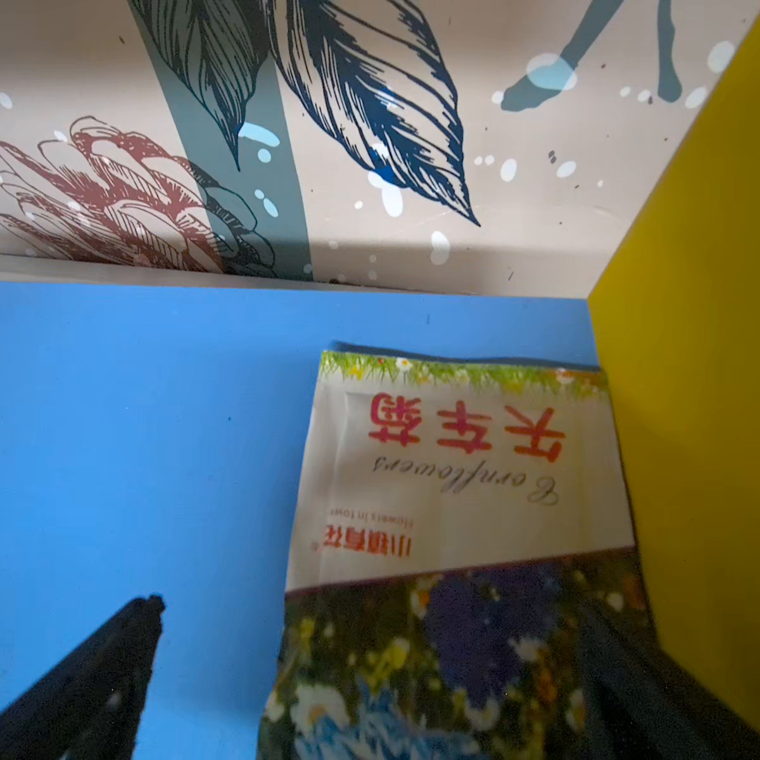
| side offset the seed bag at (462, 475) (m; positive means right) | +0.032 |
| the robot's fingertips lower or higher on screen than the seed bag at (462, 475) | lower |
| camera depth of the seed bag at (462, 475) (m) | 0.140 |
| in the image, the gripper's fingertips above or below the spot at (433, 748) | above |
